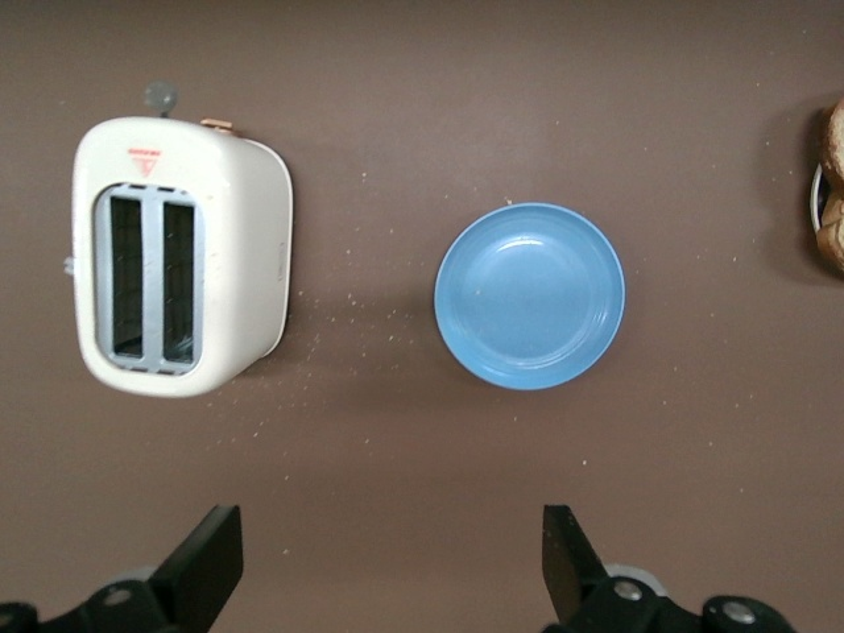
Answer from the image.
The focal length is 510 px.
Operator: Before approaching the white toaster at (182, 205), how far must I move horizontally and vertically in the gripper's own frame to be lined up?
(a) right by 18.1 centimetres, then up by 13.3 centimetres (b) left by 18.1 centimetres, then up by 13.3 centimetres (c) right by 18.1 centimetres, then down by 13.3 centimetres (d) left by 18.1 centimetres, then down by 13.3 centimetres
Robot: (b)
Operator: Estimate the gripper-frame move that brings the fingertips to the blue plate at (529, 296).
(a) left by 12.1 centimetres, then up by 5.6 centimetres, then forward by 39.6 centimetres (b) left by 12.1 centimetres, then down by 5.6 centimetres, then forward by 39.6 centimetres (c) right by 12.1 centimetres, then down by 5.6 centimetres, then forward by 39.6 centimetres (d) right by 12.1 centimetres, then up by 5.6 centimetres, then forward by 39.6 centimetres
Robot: (d)
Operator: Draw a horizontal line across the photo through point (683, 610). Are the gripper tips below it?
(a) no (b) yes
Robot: (a)
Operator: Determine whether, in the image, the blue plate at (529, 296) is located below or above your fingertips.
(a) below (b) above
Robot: (b)
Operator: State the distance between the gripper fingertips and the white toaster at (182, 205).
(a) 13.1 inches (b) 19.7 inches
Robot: (a)
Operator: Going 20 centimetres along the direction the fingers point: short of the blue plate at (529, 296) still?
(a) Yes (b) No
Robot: (a)
